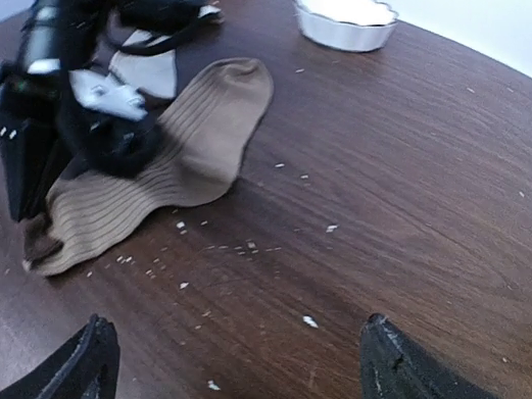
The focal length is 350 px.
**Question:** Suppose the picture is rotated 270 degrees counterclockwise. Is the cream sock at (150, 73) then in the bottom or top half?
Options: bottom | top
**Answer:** top

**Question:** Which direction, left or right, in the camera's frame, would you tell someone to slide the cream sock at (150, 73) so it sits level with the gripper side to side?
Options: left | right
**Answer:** right

